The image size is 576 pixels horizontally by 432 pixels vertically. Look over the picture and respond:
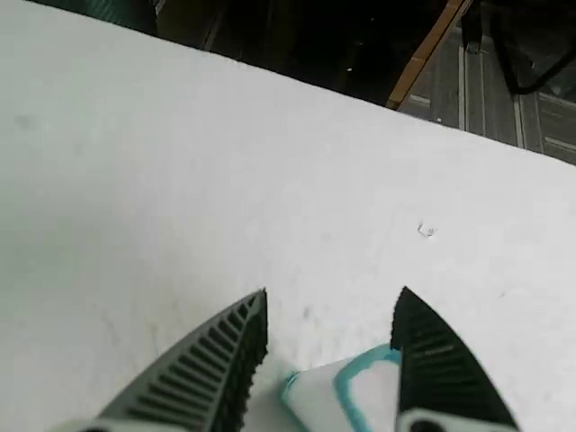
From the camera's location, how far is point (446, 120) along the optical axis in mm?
1465

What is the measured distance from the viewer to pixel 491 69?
1648 mm

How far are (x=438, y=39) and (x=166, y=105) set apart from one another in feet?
3.225

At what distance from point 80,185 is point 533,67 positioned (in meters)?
1.861

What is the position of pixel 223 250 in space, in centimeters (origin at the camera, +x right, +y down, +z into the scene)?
(-5.9, 3.0, 36.7)

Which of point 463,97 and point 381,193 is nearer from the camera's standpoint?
point 381,193

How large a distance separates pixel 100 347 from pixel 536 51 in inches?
79.61

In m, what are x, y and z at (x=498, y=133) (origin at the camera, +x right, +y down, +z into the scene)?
(0.761, -0.305, 1.483)

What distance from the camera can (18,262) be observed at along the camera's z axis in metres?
0.330

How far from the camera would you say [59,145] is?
380mm

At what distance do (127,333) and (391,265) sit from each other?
0.242 metres

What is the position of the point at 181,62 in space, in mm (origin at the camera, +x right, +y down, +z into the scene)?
(-118, -170, 447)

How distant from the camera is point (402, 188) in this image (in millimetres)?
435

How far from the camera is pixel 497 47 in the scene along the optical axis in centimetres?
170.9

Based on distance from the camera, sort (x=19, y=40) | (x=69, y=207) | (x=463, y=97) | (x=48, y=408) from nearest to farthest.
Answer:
(x=48, y=408), (x=69, y=207), (x=19, y=40), (x=463, y=97)

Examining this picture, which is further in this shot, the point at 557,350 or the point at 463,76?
the point at 463,76

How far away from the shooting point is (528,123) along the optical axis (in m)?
1.538

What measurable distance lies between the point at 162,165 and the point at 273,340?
7.68 inches

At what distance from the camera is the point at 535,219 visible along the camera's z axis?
17.73 inches

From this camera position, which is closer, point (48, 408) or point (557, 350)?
point (48, 408)

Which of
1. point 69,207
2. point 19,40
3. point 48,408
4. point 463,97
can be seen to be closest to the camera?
point 48,408

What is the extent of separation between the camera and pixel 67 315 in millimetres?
321

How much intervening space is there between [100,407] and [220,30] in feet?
4.358
